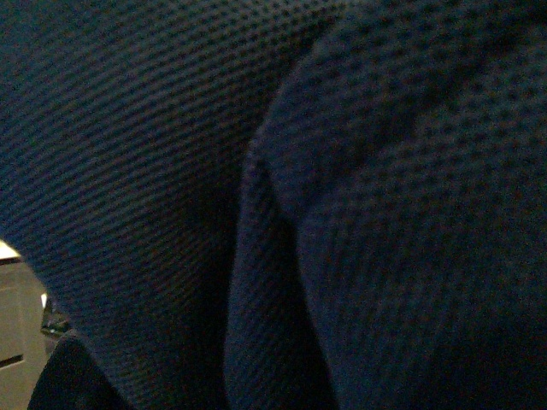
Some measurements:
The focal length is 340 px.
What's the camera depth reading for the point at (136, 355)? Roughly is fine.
Maybe 2 inches.

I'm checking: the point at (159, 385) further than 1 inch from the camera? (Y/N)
Y

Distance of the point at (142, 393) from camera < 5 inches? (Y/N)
Y

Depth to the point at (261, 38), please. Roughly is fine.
That's 2 inches.

